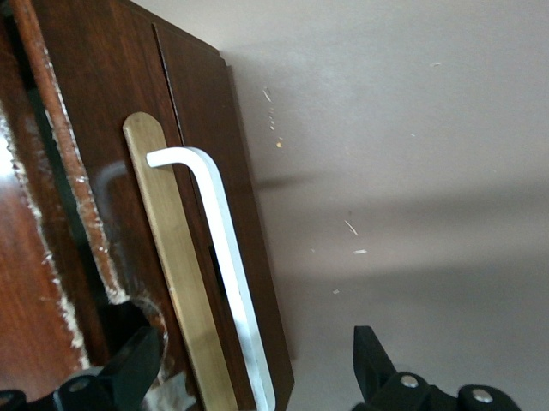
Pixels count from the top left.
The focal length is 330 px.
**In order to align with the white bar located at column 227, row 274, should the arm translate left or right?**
For the white bar located at column 227, row 274, it's left.

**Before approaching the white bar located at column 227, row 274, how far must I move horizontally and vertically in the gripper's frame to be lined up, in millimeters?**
It's 15 mm to the left and 29 mm up.

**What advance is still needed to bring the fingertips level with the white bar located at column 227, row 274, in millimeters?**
Approx. 6 mm.

